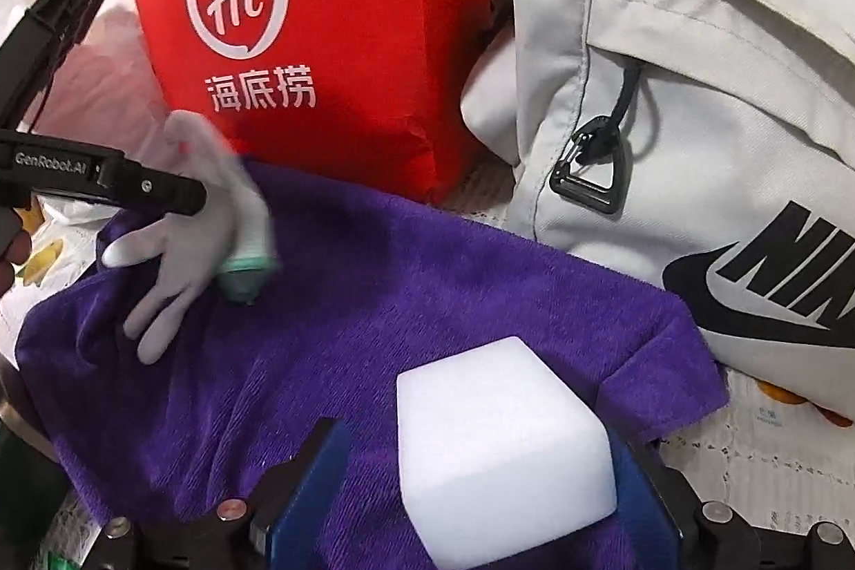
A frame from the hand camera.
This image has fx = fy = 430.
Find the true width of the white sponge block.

To fit around the white sponge block, the fingers should spread 5.5 cm.

